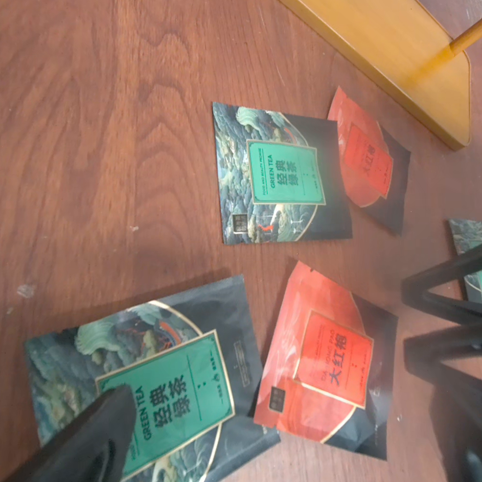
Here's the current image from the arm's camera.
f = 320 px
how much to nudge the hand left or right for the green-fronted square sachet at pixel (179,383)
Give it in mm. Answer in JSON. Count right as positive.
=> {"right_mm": -47}
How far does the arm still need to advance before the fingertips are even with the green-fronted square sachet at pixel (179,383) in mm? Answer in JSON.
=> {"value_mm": 33}
